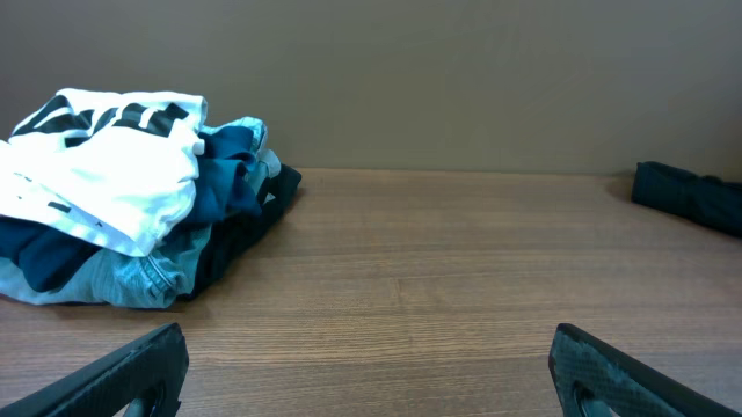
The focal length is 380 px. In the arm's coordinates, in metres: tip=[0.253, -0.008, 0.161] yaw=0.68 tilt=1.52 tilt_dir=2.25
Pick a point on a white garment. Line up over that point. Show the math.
White garment: pixel (107, 189)
Going straight down, the gripper lands: below the picture
Error right in the picture ≈ -0.199 m
Error up in the picture ≈ 0.192 m
Picture right, in the arm's axes = (cos(yaw), sin(yaw)) = (cos(0.68), sin(0.68)) = (0.778, 0.629)
Picture up, in the arm's axes = (-sin(yaw), cos(yaw)) = (-0.629, 0.778)
Move = error right × picture right + error up × picture up = -0.199 × (0.778, 0.629) + 0.192 × (-0.629, 0.778) = (-0.276, 0.024) m
New position = tip + move = (0.253, -0.008) + (-0.276, 0.024) = (-0.023, 0.016) m
Distance to move = √((-0.276)² + 0.024²) = 0.277 m
Lined up before the move (within 0.02 m)? 0.277 ≥ 0.02, so no
